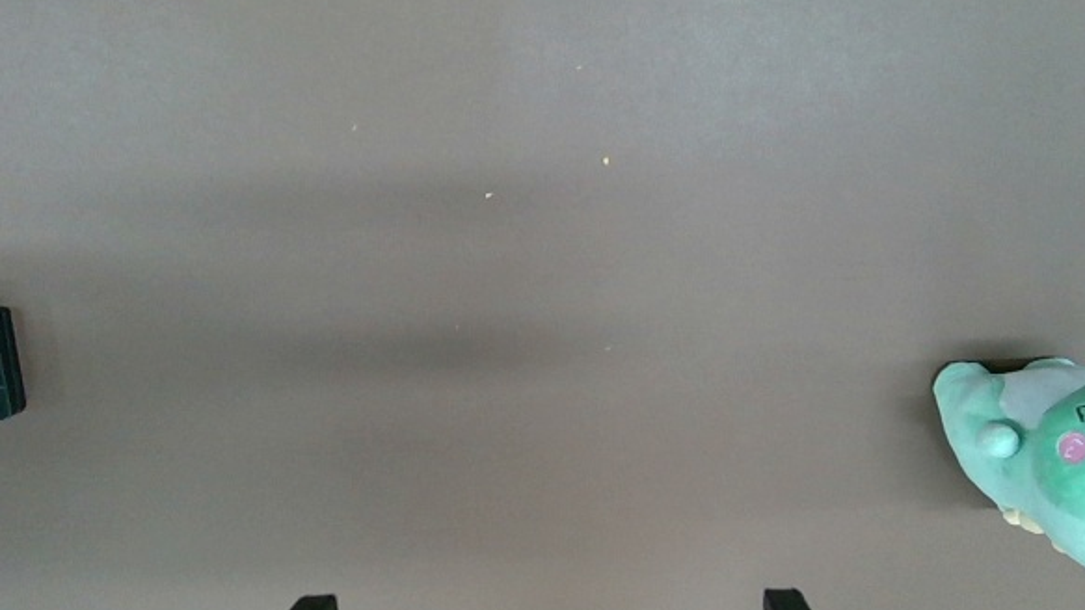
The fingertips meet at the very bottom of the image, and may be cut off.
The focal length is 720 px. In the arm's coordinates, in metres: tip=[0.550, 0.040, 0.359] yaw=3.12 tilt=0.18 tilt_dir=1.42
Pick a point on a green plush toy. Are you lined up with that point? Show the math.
Green plush toy: pixel (1076, 450)
Spot straight below the gripper: (590, 280)
Gap right in the picture ≈ 0.268 m
Gap up in the picture ≈ -0.067 m
Picture right, in the arm's axes = (cos(yaw), sin(yaw)) = (cos(3.12), sin(3.12)) = (-1.000, 0.022)
Picture up, in the arm's axes = (-sin(yaw), cos(yaw)) = (-0.022, -1.000)
Move = gap right * picture right + gap up * picture up = 0.268 * (-1.000, 0.022) + (-0.067) * (-0.022, -1.000) = (-0.267, 0.073) m
Target = tip + move = (0.550, 0.040) + (-0.267, 0.073) = (0.283, 0.113) m
Length of the move = sqrt((-0.267)^2 + 0.073^2) = 0.277 m
Lined up (within 0.02 m)? 0.277 >= 0.02, so no
